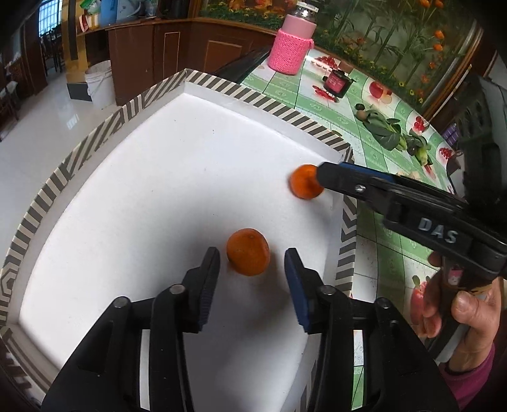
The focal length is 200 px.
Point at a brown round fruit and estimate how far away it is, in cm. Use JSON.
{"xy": [247, 245], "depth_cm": 12.0}
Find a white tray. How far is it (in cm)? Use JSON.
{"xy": [199, 165], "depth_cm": 16.8}
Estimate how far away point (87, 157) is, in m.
0.112
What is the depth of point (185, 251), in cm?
13.0
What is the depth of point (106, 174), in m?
0.132
